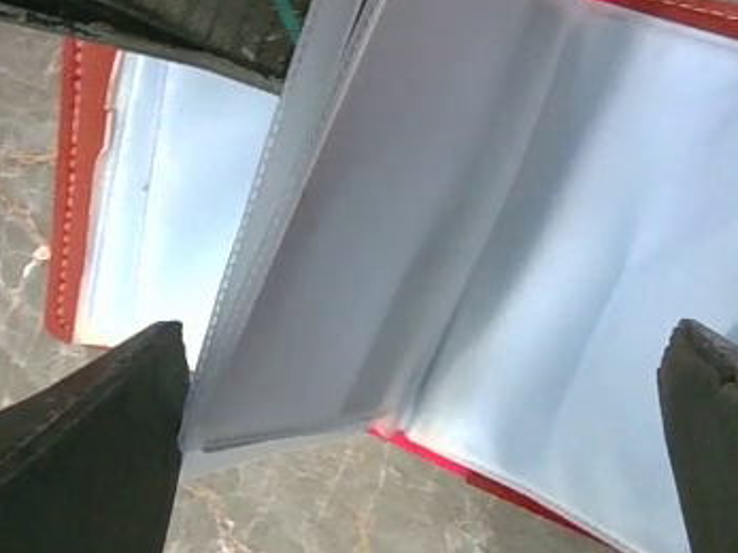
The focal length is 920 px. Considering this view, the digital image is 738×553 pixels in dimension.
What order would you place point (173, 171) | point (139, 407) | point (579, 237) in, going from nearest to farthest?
1. point (139, 407)
2. point (579, 237)
3. point (173, 171)

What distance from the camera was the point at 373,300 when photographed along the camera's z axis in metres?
0.16

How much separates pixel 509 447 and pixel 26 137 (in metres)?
0.16

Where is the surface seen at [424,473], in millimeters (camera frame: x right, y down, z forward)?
(12, 42, 197)

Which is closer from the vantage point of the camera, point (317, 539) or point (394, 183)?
point (394, 183)

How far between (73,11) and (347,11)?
2.15 inches

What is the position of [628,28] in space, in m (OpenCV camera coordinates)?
(0.050, -0.047, 0.171)

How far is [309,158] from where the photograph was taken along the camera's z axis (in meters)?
0.14

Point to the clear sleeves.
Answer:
(388, 147)

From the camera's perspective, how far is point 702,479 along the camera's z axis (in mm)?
125

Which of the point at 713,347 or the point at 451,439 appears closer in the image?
the point at 713,347

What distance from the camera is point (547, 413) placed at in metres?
0.18

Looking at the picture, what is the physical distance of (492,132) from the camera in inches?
6.67

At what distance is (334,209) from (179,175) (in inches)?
2.85

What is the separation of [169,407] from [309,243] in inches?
1.25

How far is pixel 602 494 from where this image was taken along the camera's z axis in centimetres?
17.4

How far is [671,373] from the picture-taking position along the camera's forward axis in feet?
0.47

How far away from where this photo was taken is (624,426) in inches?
6.78
